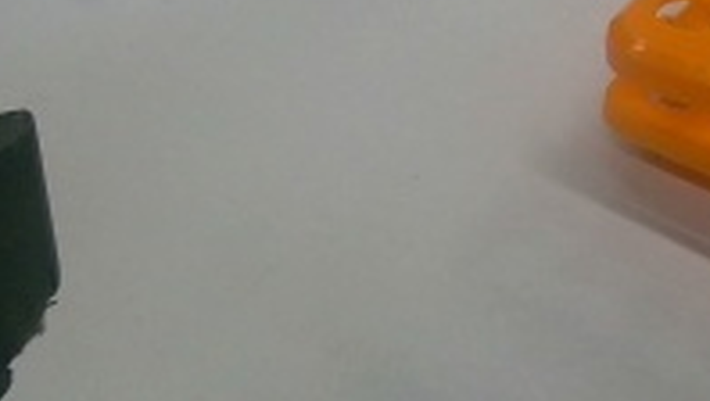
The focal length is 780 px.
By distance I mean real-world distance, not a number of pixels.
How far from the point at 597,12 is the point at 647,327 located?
5.62 inches

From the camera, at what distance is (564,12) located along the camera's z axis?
0.971 feet

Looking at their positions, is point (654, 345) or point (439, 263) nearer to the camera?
point (654, 345)

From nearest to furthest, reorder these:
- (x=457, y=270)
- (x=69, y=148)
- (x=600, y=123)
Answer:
(x=457, y=270)
(x=600, y=123)
(x=69, y=148)

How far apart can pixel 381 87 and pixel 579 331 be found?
0.12m

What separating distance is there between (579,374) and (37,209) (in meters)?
0.14

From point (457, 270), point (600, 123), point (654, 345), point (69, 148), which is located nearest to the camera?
point (654, 345)

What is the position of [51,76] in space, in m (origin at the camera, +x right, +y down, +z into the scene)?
(-0.118, -0.049, 0.304)

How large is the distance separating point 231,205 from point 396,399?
0.278ft

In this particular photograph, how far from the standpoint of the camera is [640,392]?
0.19 m

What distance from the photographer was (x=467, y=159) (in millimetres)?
247

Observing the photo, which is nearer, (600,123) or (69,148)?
(600,123)

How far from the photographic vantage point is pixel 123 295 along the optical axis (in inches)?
8.85

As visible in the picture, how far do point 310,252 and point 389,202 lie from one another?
0.03 metres

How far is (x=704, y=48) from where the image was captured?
0.646ft

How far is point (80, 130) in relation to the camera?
0.28m

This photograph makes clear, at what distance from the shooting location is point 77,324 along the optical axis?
220mm

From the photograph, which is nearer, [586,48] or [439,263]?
[439,263]

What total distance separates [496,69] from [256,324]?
5.05 inches

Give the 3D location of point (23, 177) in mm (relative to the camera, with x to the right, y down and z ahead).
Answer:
(-35, -3, 83)

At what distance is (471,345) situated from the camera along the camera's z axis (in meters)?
0.20

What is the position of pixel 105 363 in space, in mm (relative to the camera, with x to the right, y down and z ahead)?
(-65, 43, 210)

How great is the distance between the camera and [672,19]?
0.21 m
